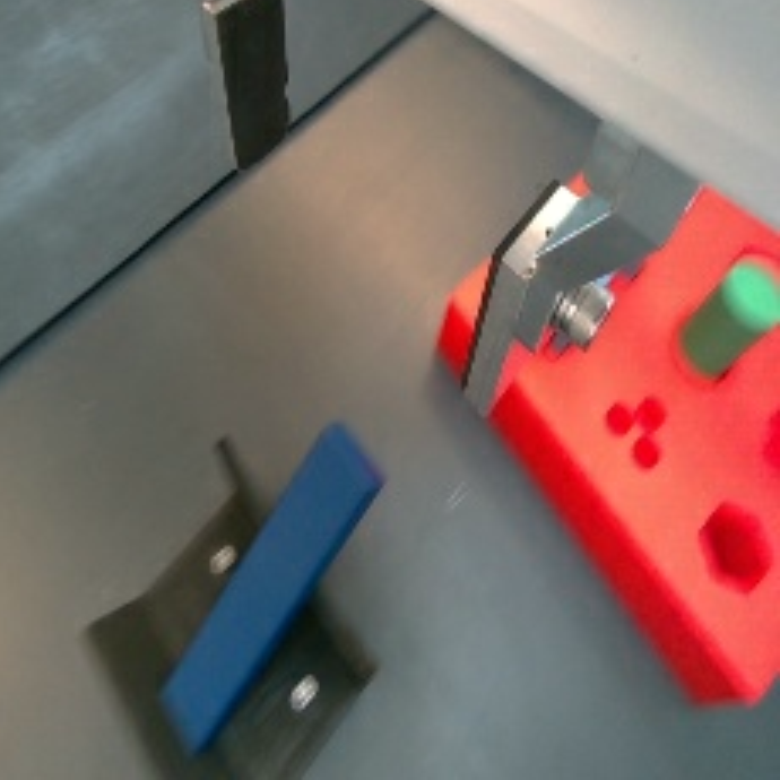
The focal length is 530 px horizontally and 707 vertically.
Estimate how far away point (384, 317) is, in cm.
40.2
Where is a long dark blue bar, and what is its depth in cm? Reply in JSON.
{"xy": [334, 486], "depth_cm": 24.8}
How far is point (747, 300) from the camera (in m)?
0.29
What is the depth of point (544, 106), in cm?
48.7
